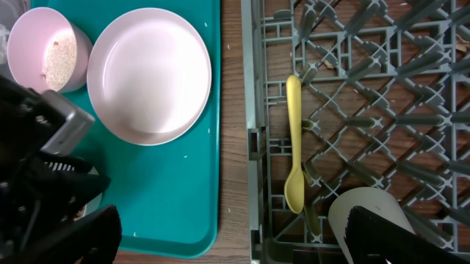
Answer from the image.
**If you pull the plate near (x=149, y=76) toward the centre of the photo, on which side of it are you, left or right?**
Right

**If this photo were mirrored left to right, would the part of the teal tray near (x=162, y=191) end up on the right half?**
Yes

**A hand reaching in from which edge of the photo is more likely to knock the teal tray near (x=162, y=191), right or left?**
Left

